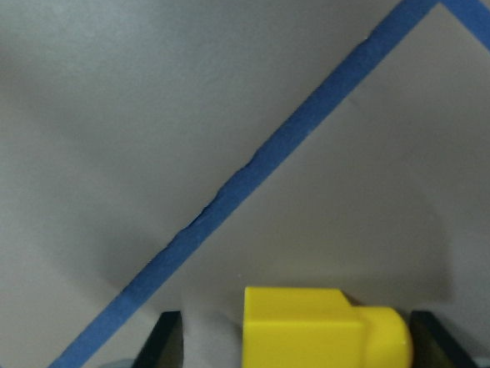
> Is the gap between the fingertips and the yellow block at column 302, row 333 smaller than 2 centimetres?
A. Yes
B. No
B
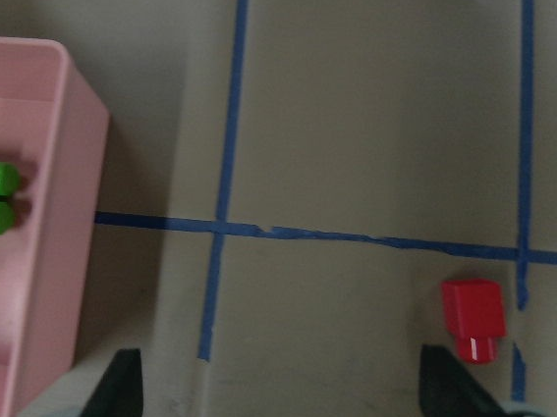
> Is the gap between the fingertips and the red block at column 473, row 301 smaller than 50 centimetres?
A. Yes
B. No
A
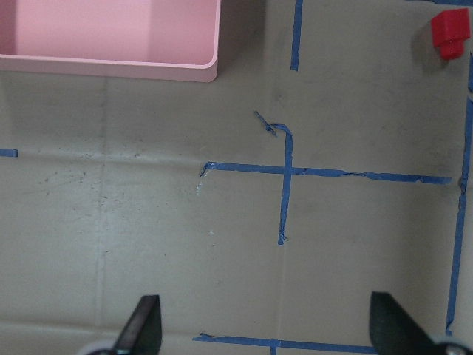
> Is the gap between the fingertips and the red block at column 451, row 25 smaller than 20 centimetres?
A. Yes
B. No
B
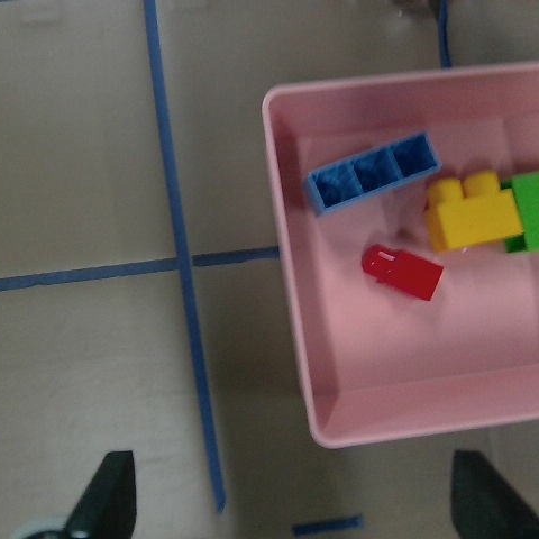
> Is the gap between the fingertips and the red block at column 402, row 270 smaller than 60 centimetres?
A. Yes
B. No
A
